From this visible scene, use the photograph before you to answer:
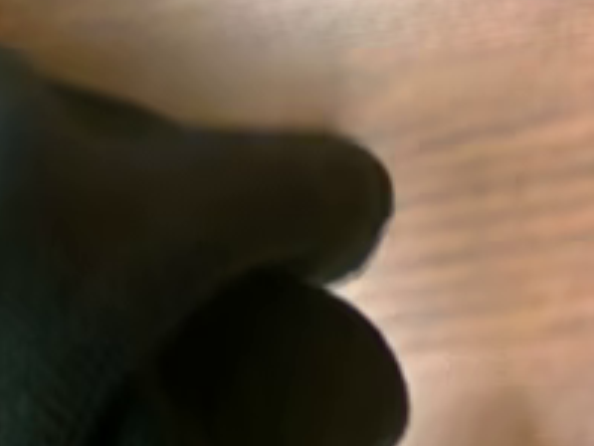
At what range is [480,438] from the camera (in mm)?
348

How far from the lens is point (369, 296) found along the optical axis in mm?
335

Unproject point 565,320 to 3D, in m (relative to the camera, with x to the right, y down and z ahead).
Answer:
(0.084, 0.031, 0.335)

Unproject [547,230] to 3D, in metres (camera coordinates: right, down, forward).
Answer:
(0.077, 0.002, 0.328)

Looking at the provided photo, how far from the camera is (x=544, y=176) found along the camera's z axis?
323 millimetres

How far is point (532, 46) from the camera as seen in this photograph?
312mm

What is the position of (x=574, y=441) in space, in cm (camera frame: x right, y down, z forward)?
(8.9, 7.2, 34.7)

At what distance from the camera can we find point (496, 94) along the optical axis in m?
0.317

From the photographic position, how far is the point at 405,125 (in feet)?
1.052

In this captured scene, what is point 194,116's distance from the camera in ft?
1.061

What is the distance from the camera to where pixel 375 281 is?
0.334 meters

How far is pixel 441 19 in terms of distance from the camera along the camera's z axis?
0.311m

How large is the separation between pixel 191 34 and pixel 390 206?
84 mm
